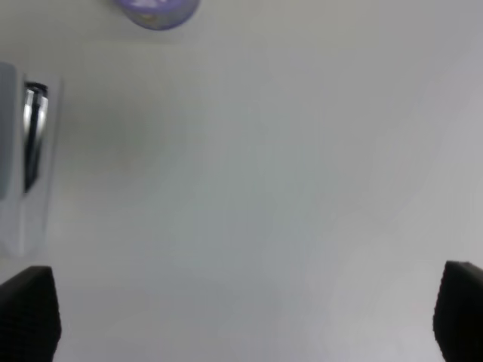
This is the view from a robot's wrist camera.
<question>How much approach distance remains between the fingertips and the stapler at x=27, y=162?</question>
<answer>About 19.0 cm.</answer>
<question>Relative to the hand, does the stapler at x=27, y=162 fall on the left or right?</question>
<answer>Left.</answer>
